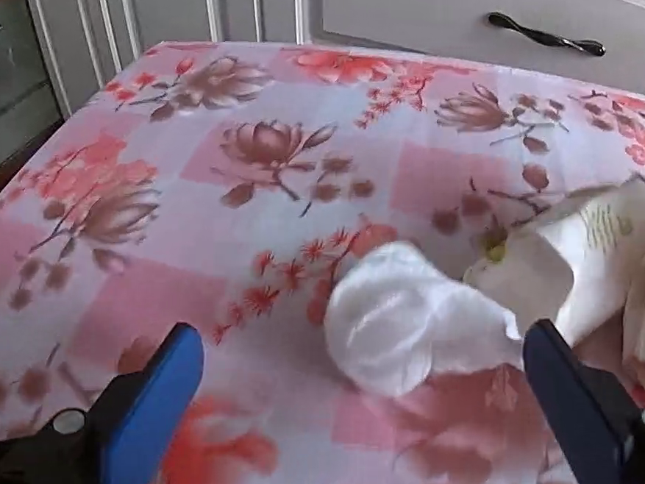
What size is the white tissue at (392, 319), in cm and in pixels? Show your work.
Actual size ≈ 5.0 cm
Opposite edges: (326, 335), (488, 297)
Size in pixels = √((488 − 326)² + (335 − 297)²) = 166 px
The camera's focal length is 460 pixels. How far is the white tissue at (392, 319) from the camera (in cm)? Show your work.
Depth = focal length × actual size / size in pixels = 460 × 5.0 / 166 = 13.9 cm
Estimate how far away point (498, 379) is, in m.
0.150
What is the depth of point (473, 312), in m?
0.128
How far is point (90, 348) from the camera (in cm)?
15.1
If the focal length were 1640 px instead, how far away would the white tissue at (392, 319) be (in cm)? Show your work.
Depth = focal length × actual size / size in pixels = 1640 × 5.0 / 166 = 49.4 cm
